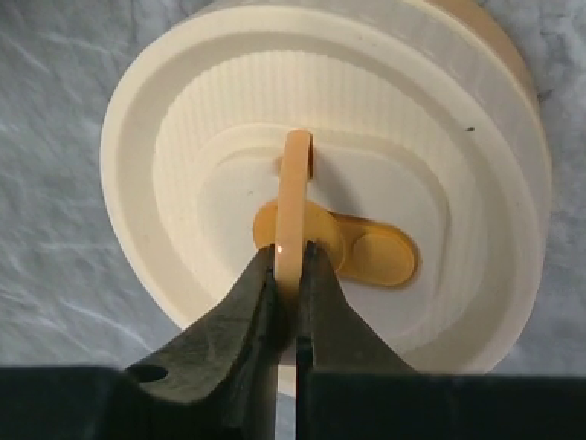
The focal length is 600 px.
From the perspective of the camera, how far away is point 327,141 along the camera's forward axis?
0.137 metres

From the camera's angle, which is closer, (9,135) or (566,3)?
(566,3)

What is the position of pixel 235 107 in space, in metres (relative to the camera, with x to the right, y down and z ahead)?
(-0.013, -0.026, 0.140)

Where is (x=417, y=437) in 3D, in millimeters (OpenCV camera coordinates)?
(7, 11, 32)

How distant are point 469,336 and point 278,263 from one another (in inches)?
2.23

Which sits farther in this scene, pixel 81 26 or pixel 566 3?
pixel 81 26

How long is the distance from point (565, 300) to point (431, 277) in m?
0.093

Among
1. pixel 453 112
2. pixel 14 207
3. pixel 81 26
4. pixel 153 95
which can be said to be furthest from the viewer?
pixel 14 207

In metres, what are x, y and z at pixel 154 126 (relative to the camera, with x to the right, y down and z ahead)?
(-0.034, -0.023, 0.149)

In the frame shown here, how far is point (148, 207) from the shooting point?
0.535 ft

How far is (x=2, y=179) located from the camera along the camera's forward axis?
10.73 inches

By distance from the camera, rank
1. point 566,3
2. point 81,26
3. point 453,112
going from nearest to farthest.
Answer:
1. point 453,112
2. point 566,3
3. point 81,26

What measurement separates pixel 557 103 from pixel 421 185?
0.073 meters

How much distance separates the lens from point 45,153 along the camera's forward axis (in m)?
0.256

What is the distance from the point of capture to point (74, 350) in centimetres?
32.6

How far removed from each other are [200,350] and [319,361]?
17 millimetres

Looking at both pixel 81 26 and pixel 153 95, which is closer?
pixel 153 95

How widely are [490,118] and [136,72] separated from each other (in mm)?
78

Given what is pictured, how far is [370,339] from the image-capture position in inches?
3.49

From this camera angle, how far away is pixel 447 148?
5.08 inches

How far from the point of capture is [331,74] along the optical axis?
0.420ft

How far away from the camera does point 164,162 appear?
0.511ft

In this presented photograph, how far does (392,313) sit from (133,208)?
74 mm
